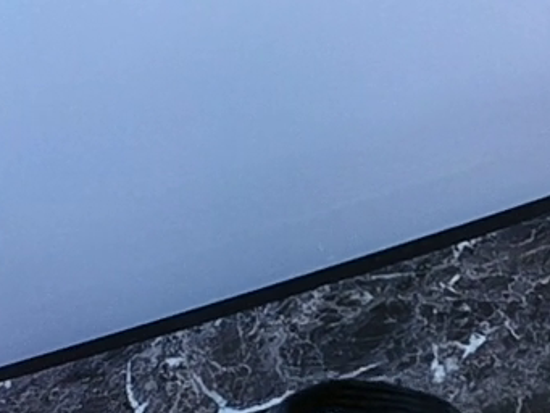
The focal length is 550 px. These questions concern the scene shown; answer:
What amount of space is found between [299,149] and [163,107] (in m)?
0.094

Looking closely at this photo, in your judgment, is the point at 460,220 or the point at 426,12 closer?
the point at 426,12

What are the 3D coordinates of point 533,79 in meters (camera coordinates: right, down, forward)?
(0.179, -0.092, 0.354)

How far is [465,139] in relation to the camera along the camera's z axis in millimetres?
378

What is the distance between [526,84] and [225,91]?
0.209 m

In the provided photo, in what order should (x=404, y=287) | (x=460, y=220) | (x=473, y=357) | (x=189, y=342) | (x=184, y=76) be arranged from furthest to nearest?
(x=460, y=220) > (x=189, y=342) > (x=404, y=287) > (x=184, y=76) > (x=473, y=357)

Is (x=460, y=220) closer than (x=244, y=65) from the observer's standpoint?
No

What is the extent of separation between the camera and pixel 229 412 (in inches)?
13.20

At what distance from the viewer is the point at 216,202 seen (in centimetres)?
38.9

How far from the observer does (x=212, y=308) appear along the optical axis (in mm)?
429

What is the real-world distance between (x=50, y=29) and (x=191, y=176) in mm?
136

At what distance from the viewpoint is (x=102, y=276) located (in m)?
0.416

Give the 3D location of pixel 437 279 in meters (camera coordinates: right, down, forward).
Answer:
(0.110, 0.050, 0.363)

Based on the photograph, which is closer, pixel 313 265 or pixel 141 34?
pixel 141 34

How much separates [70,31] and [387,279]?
10.42 inches

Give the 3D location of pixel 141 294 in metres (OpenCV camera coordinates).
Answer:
(-0.108, 0.069, 0.431)

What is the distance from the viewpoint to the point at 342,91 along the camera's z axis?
0.349 m

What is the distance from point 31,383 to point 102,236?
5.58 inches

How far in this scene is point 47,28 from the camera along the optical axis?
30.3 cm

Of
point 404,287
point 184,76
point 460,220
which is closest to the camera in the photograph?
point 184,76

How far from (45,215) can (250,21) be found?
19.8 cm

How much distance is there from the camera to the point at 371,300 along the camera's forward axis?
36.8cm

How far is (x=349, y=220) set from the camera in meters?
0.409
